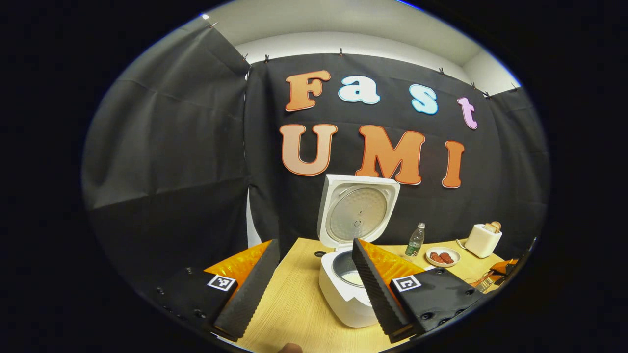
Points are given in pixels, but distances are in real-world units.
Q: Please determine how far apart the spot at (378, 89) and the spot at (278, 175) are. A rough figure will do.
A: About 0.79 meters
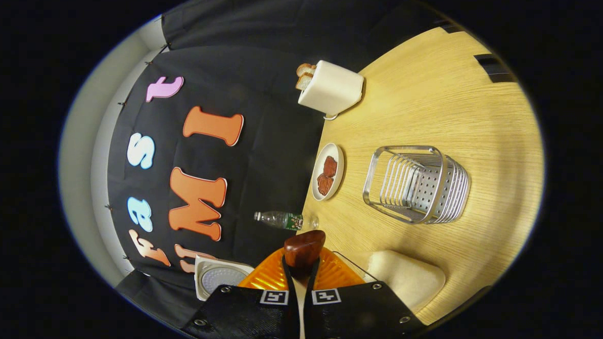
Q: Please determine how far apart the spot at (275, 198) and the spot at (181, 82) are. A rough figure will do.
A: About 0.84 meters
